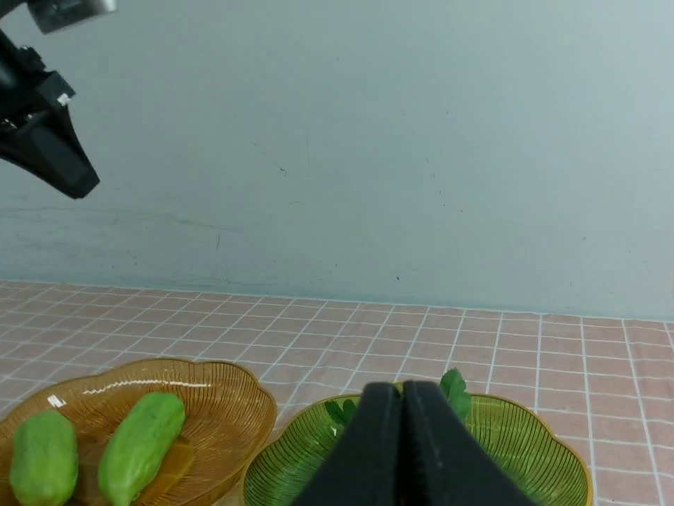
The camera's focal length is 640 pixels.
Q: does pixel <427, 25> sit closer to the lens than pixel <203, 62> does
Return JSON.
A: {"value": true}
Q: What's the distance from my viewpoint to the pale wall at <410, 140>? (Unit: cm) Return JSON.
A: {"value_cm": 77.0}
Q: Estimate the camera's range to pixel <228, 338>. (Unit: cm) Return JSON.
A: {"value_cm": 80.2}
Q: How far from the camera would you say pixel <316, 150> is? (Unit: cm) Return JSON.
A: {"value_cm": 81.5}
